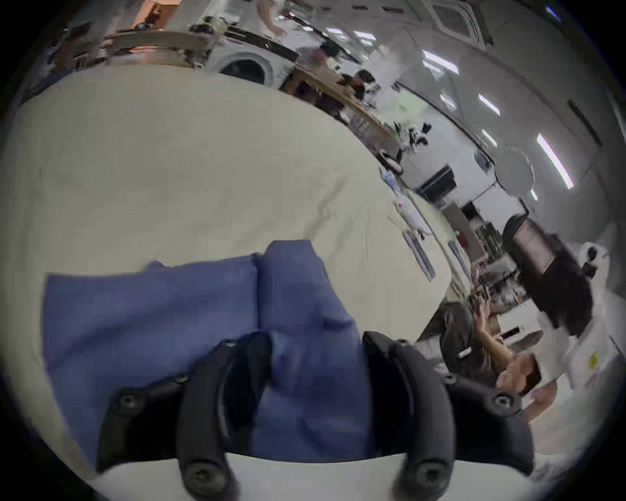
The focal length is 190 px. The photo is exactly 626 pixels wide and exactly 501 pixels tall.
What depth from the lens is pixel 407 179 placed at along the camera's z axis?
412.0 centimetres

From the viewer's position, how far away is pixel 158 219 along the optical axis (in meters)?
0.134

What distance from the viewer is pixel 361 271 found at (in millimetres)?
271

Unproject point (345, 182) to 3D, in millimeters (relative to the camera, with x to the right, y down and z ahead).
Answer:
(77, -165, 425)

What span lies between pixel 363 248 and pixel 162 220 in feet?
0.947

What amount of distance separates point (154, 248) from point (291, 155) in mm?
308

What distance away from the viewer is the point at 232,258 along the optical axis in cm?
15.9

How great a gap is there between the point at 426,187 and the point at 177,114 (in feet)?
17.144

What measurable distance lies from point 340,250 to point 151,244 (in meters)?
0.232

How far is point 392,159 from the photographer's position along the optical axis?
140.25 inches

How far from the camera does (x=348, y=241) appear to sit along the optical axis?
0.962ft

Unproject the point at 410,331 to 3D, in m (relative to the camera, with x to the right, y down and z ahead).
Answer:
(0.167, 0.138, 0.271)

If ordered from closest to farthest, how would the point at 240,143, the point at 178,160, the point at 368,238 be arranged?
the point at 178,160 < the point at 240,143 < the point at 368,238

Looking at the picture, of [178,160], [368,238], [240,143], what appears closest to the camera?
[178,160]

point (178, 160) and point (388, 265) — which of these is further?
point (388, 265)

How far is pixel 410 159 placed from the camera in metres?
3.942

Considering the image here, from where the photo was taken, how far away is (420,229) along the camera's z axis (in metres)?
0.595

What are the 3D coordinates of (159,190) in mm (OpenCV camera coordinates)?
(-162, -64, 146)

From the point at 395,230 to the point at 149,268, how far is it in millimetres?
497

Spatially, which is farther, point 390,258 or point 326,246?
point 390,258

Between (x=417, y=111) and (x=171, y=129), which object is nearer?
(x=171, y=129)

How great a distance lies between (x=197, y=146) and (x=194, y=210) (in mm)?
127

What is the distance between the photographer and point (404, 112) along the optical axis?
3618 millimetres
